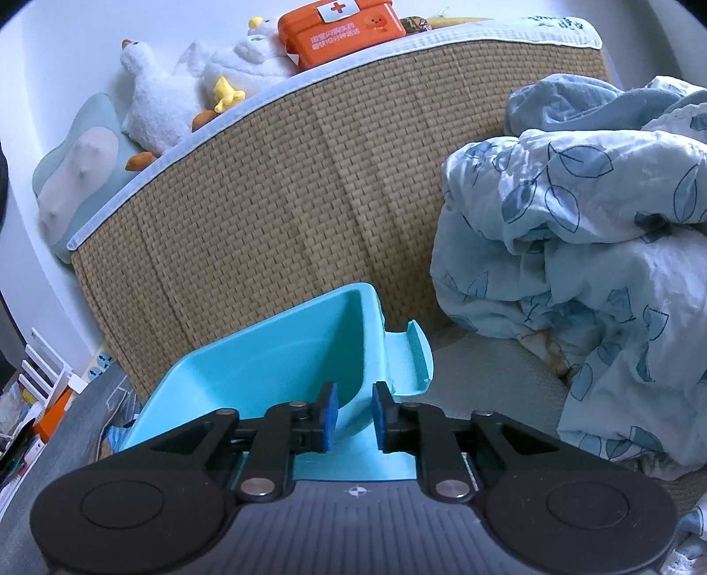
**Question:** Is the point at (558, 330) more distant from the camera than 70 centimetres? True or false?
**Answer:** False

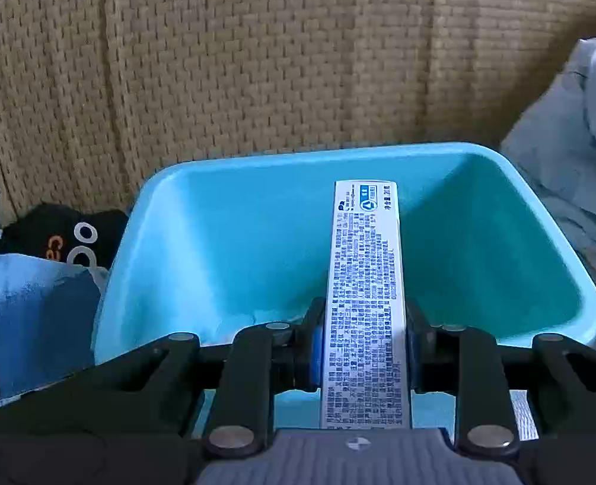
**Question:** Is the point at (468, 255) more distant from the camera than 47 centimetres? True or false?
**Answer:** False

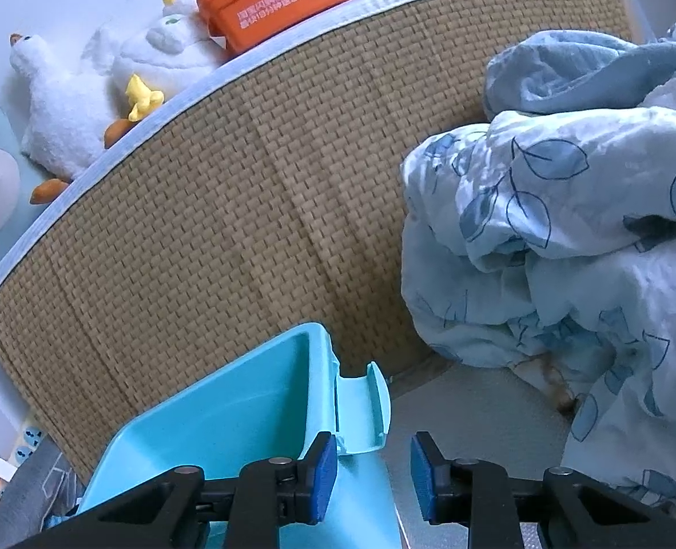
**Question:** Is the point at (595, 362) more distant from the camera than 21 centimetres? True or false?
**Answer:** True

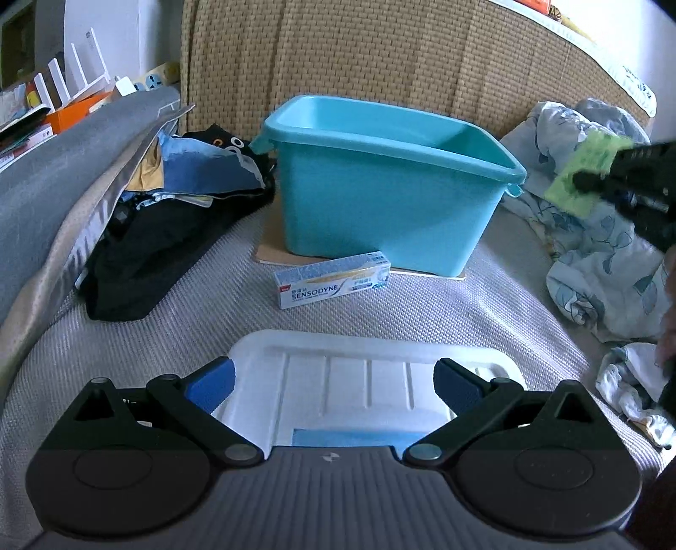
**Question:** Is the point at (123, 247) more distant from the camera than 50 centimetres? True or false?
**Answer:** False

